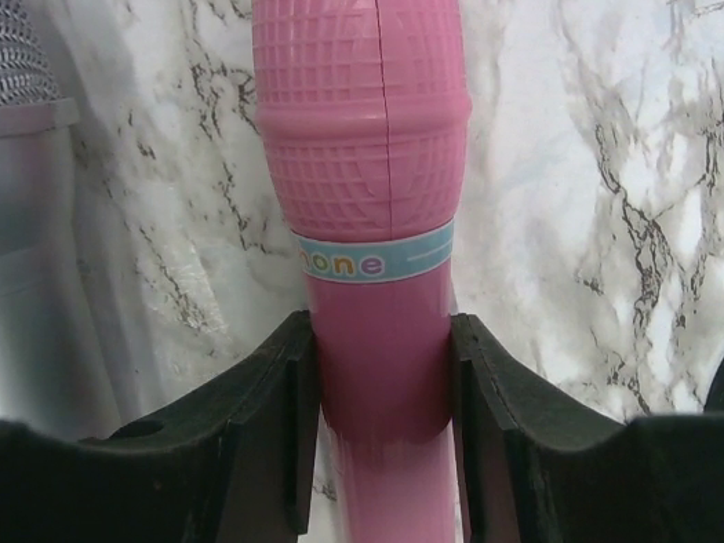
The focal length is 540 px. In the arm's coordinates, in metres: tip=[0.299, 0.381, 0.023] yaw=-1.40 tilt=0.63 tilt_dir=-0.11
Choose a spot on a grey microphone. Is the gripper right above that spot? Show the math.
Grey microphone: pixel (35, 361)
Going straight down, the gripper lands at: (388, 325)
Offset right in the picture ~ -0.078 m
Offset up in the picture ~ 0.008 m, after correcting for the viewing angle (in raw pixels, the point is below the landing spot)
Picture right, in the arm's axes = (cos(yaw), sin(yaw)) = (cos(-1.40), sin(-1.40)) = (0.170, -0.985)
Picture up, in the arm's axes = (-sin(yaw), cos(yaw)) = (0.985, 0.170)
Move = offset right * picture right + offset up * picture up = -0.078 * (0.170, -0.985) + 0.008 * (0.985, 0.170) = (-0.005, 0.078) m
Goal = tip + move = (0.299, 0.381) + (-0.005, 0.078) = (0.294, 0.459) m
Distance to move = sqrt((-0.005)**2 + 0.078**2) = 0.078 m
Lined up (within 0.02 m)? 0.078 >= 0.02, so no
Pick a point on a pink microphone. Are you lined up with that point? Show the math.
Pink microphone: pixel (362, 93)
Going straight down, the gripper lands at: (388, 325)
Offset right in the picture ~ -0.010 m
Offset up in the picture ~ 0.061 m
Picture right, in the arm's axes = (cos(yaw), sin(yaw)) = (cos(-1.40), sin(-1.40)) = (0.170, -0.985)
Picture up, in the arm's axes = (-sin(yaw), cos(yaw)) = (0.985, 0.170)
Move = offset right * picture right + offset up * picture up = -0.010 * (0.170, -0.985) + 0.061 * (0.985, 0.170) = (0.058, 0.020) m
Goal = tip + move = (0.299, 0.381) + (0.058, 0.020) = (0.357, 0.401) m
Distance to move = sqrt(0.058**2 + 0.020**2) = 0.061 m
Lined up (within 0.02 m)? 0.061 >= 0.02, so no
